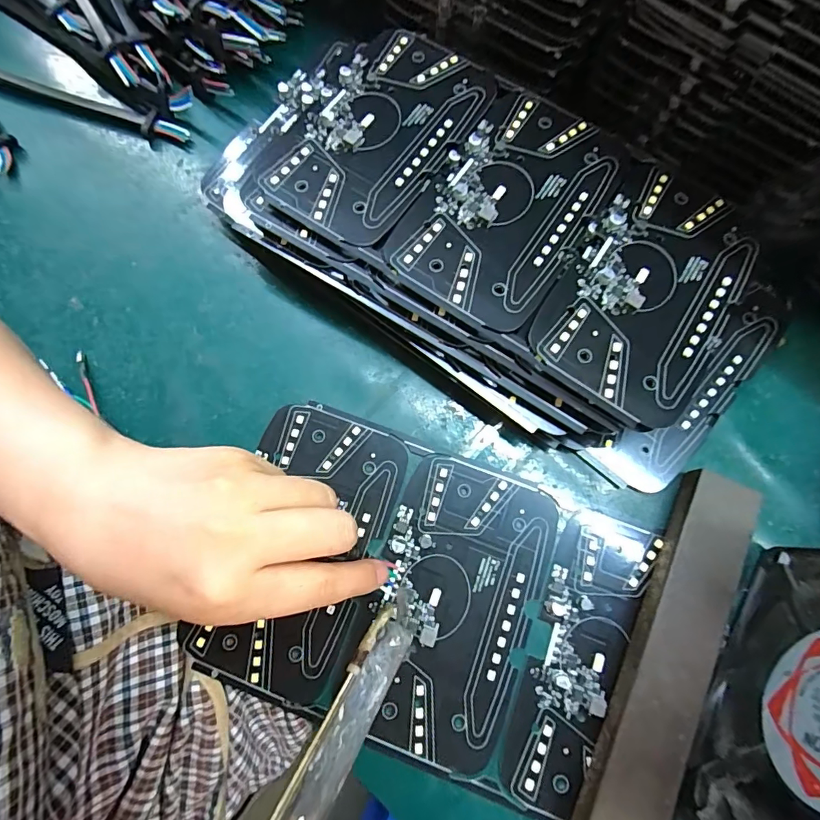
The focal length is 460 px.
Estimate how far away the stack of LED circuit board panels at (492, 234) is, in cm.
24.4
